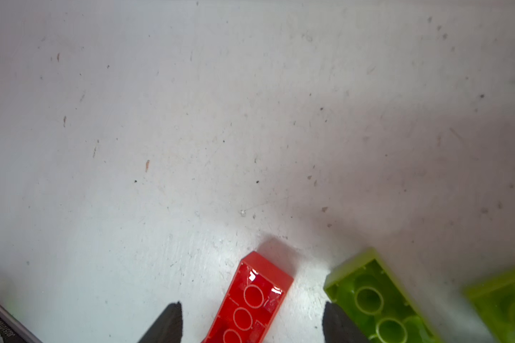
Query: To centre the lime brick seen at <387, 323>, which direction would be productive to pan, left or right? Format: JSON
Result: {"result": "right"}
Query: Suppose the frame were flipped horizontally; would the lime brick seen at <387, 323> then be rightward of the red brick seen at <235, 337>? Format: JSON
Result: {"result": "no"}
